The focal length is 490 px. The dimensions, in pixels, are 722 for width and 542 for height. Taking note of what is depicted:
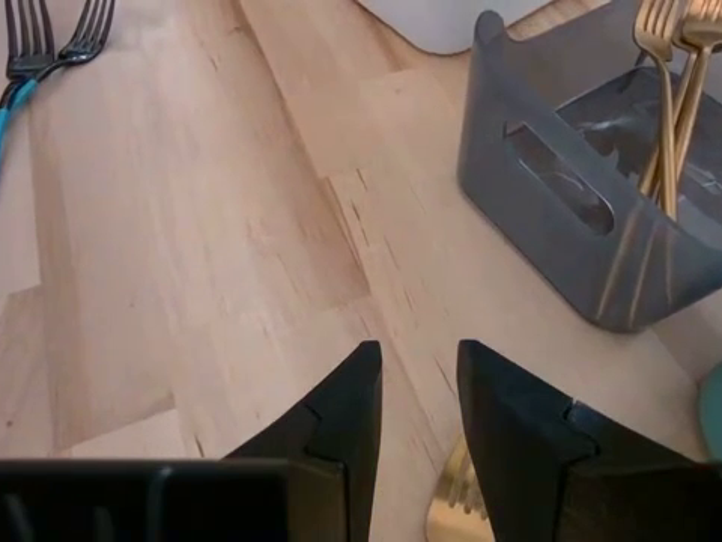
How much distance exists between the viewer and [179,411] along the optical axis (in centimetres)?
19.9

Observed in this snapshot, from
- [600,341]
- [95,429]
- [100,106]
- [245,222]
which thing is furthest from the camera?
[100,106]

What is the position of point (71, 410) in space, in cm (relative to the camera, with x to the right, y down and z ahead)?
(-11.6, 5.6, 19.9)

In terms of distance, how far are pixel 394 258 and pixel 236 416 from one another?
0.101 m

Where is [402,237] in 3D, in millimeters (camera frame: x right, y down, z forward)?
(21, -17, 243)

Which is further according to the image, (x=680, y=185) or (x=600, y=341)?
(x=680, y=185)

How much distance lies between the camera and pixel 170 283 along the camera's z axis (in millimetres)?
229

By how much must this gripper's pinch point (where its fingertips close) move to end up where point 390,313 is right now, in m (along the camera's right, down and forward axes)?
(-0.001, 0.001, 0.113)

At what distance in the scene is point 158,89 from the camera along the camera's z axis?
29.7 cm

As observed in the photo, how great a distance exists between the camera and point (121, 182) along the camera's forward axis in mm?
260

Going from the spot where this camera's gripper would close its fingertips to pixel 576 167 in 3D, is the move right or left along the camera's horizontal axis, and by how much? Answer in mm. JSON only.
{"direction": "right", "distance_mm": 64}

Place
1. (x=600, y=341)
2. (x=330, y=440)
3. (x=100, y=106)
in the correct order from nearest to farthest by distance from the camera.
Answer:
(x=330, y=440) → (x=600, y=341) → (x=100, y=106)

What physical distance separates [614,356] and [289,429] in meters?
0.191

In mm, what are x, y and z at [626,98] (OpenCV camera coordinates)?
(164, -106, 293)

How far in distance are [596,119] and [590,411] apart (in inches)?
10.35

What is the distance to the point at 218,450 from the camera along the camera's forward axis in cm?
19.1

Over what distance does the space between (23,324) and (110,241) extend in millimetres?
51

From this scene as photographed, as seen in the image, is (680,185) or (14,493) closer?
(14,493)

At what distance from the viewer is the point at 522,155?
207 millimetres

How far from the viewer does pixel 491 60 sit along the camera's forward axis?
0.632 feet

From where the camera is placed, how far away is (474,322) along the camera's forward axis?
0.220 metres

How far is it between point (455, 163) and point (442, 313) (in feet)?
0.307

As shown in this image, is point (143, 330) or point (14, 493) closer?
point (14, 493)

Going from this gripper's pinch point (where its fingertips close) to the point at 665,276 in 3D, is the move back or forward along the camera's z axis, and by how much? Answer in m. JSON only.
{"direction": "forward", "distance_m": 0.062}

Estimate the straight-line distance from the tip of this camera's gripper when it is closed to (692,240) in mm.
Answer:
106

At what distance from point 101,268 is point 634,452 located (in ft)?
0.768

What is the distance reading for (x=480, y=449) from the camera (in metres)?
0.090
